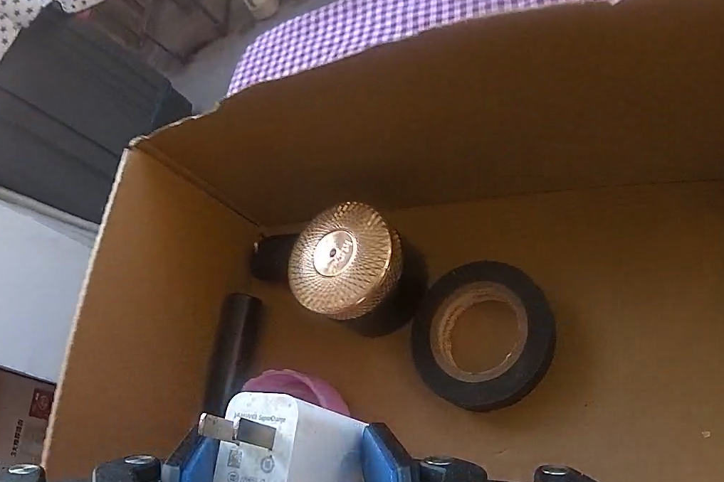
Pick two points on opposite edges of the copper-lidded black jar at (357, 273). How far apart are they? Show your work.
True size ≈ 5.1 cm
Edge pixels: (318, 313), (397, 233)
Apparent size = √((397 - 318)² + (313 - 233)²) = 112 px
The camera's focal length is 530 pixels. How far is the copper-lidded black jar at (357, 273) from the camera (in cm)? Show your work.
Distance from the camera = focal length × true size / apparent size = 530 × 5.1 / 112 = 24.1 cm
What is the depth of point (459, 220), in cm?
25.6
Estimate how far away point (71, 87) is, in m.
1.022
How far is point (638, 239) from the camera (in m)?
0.197
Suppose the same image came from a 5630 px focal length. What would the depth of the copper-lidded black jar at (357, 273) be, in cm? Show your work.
Distance from the camera = focal length × true size / apparent size = 5630 × 5.1 / 112 = 256.4 cm
